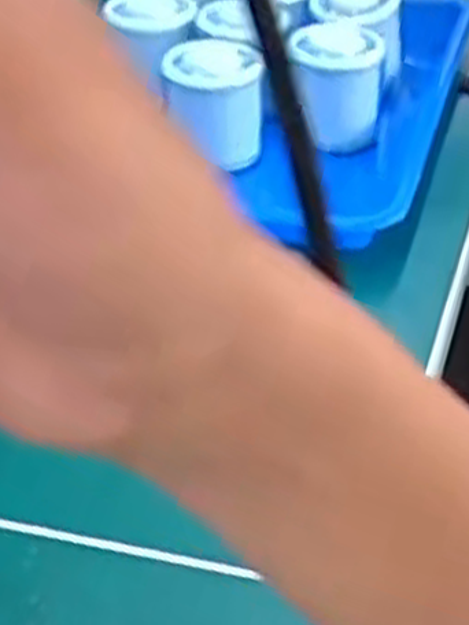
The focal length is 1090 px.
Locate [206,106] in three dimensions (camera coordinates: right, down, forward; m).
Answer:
(-0.015, -0.114, 0.631)

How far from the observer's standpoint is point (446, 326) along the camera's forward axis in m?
0.754

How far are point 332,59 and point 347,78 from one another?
1.7 cm

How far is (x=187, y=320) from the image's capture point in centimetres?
17.4

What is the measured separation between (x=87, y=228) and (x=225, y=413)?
49mm

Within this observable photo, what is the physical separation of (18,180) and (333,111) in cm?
51.7

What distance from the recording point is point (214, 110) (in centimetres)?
63.3

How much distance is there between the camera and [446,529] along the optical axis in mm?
223

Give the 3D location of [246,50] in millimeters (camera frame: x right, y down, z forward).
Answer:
(8, -145, 627)

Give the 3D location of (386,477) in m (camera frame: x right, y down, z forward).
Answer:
(0.030, 0.033, 0.211)

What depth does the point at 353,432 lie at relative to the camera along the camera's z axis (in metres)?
0.203

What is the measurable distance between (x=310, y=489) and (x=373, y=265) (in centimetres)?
36.2

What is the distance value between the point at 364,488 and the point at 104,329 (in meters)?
0.067

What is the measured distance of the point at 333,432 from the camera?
0.661 feet

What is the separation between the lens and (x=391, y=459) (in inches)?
8.28

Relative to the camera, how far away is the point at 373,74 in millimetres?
674

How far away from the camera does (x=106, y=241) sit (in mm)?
161

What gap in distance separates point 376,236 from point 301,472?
1.211 ft
